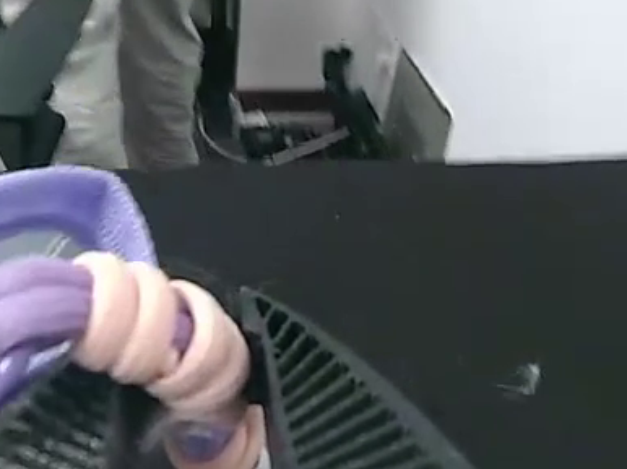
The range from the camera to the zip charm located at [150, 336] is 10.6 centimetres.
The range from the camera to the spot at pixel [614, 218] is 40.8 centimetres.
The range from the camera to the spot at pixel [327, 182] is 42.0 centimetres.
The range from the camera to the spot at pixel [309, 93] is 188.3 centimetres.
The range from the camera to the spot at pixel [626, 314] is 35.8 centimetres.
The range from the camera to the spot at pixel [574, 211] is 41.1 centimetres.
